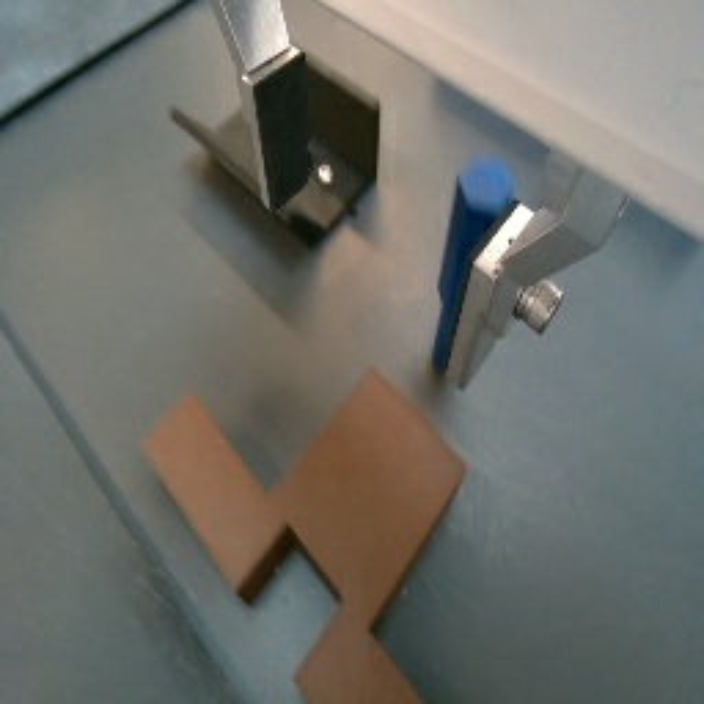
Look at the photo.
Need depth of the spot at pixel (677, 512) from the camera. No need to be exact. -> 21 centimetres.
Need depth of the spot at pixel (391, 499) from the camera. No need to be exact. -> 19 centimetres.
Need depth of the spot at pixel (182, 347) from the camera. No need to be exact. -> 26 centimetres.
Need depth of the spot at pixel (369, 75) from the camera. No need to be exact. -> 37 centimetres.
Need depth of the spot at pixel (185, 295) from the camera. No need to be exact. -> 28 centimetres.
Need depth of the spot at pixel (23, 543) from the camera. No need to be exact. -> 18 centimetres.
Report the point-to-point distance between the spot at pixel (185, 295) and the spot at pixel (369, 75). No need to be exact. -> 22 centimetres.
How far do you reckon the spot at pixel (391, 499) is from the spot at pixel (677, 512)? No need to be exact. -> 15 centimetres.
